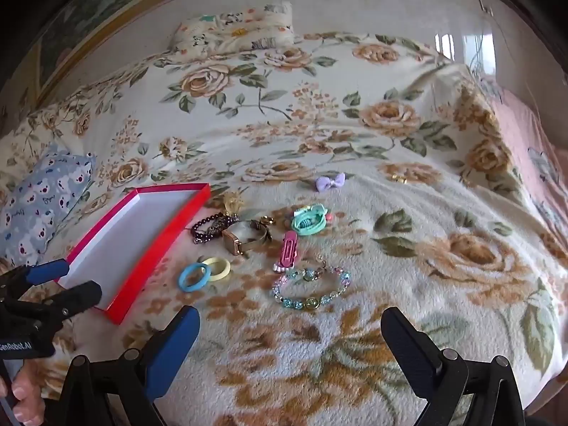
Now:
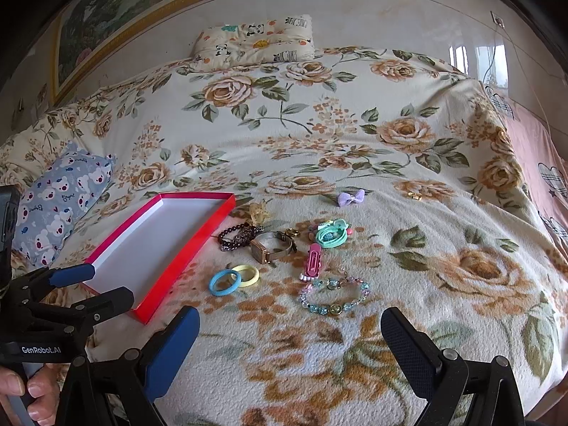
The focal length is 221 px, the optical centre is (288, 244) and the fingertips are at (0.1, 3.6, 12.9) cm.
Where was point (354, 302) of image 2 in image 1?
[333, 295]
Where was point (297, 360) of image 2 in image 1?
[269, 362]
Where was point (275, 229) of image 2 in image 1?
[250, 217]
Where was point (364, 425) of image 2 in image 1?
out of view
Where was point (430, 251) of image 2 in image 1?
[418, 236]
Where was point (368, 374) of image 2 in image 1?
[350, 376]
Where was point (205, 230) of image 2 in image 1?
[178, 222]
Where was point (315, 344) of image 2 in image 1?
[289, 343]
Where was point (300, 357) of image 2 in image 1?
[272, 358]
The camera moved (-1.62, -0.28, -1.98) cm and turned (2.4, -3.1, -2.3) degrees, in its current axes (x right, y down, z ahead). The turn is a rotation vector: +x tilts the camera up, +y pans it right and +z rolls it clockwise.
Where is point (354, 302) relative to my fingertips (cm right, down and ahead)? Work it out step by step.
Match in image 1: (333, 295)
Lens distortion: too large to triangulate
Depth by eye: about 19.2 cm
Right of the camera: about 6.2 cm
Down from the camera: about 5.4 cm
Offset = (right, down, depth) - fingertips = (6.2, 5.4, 19.2) - (0.1, 3.6, 12.9) = (6.1, 1.8, 6.3) cm
Is that point where the fingertips would close? no
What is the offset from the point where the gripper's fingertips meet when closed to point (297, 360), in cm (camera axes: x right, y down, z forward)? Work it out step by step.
Match in image 1: (269, 362)
Lens distortion: too large to triangulate
Depth by eye: about 15.7 cm
Right of the camera: about 0.7 cm
Down from the camera: about 9.2 cm
Offset = (right, down, depth) - fingertips = (0.7, 9.2, 15.7) - (0.1, 3.6, 12.9) = (0.6, 5.6, 2.8) cm
Is that point where the fingertips would close? no
